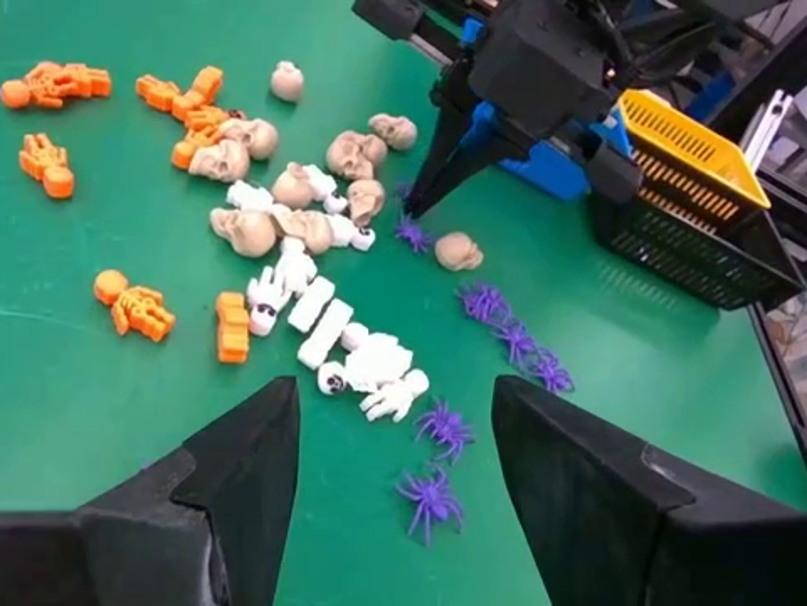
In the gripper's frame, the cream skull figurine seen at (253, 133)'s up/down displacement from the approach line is 4 centimetres up.
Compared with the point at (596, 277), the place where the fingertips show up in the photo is lower.
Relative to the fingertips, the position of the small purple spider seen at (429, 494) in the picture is lower.
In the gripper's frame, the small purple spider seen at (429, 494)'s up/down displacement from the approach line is 9 centimetres down.
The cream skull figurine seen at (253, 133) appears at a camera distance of 29 centimetres.
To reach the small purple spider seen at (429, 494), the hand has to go right.
